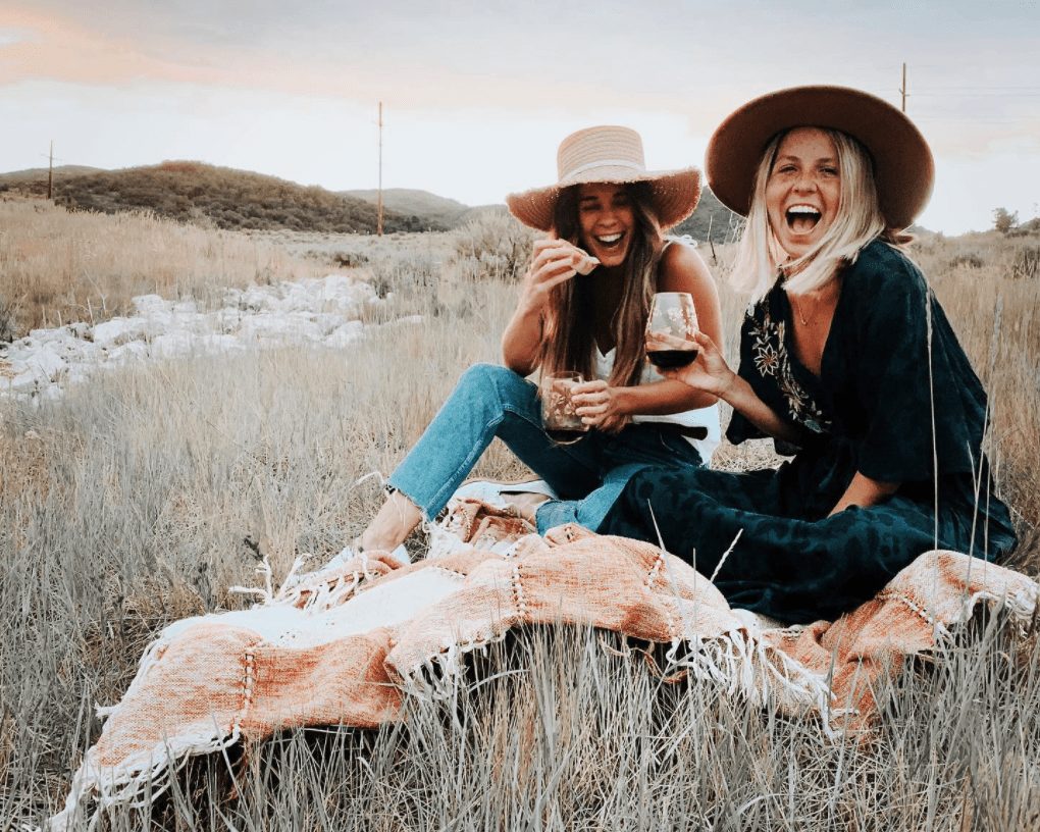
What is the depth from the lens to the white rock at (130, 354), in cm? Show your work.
Edges: (107, 359), (149, 348)
True span across the line of sight ≈ 30.0 cm
Apparent span = √((149 − 107)² + (359 − 348)²) = 43 px
Focal length ≈ 760 px
Distance = focal length × true span / apparent span = 760 × 30.0 / 43 = 530.2 cm
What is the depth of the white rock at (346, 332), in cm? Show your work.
Edges: (326, 345), (363, 325)
True span across the line of sight ≈ 37.2 cm
Apparent span = √((363 − 326)² + (345 − 325)²) = 42 px
Distance = focal length × true span / apparent span = 760 × 37.2 / 42 = 673.1 cm
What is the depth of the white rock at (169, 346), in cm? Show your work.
Edges: (150, 345), (196, 336)
True span across the line of sight ≈ 33.6 cm
Apparent span = √((196 − 150)² + (345 − 336)²) = 47 px
Distance = focal length × true span / apparent span = 760 × 33.6 / 47 = 543.3 cm
